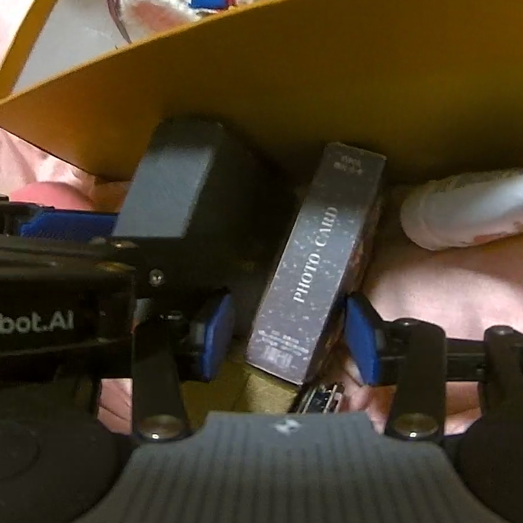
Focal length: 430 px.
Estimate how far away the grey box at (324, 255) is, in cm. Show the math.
Physical size: about 8.4 cm
Opposite edges: (275, 375), (368, 152)
Size in pixels = sqrt((368 - 275)^2 + (375 - 152)^2) = 242 px
Distance = focal length * physical size / size in pixels = 430 * 8.4 / 242 = 14.9 cm
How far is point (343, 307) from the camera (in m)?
0.151
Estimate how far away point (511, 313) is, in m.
0.136
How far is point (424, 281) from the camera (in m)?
0.163
